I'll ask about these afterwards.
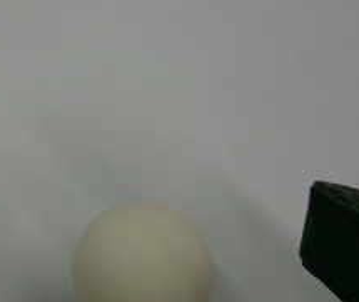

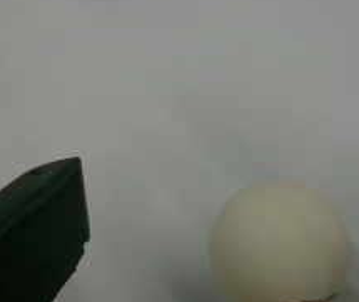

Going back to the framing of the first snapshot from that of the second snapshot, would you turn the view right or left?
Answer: Right
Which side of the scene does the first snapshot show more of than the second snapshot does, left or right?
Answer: Right
